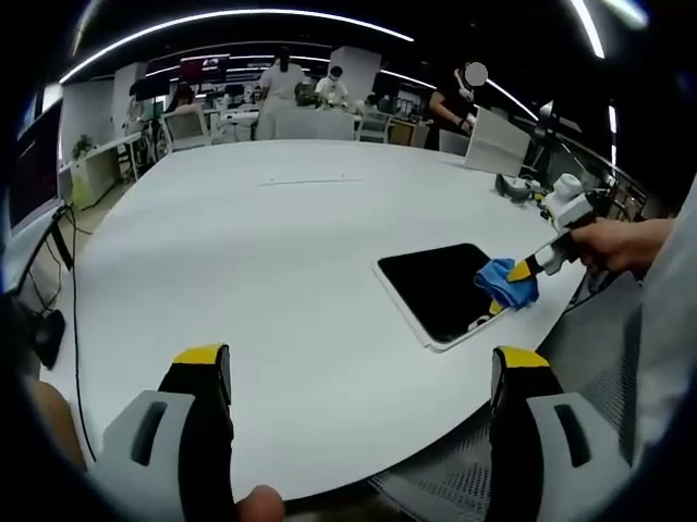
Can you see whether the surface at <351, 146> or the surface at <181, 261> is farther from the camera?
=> the surface at <351, 146>
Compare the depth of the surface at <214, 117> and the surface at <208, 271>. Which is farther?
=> the surface at <214, 117>
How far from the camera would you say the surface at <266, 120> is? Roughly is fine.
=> approx. 183 centimeters
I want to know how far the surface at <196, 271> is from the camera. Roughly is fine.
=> approx. 29 centimeters
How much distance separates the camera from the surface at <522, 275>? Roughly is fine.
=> approx. 30 centimeters
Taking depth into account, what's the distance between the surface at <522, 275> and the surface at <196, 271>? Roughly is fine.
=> approx. 50 centimeters
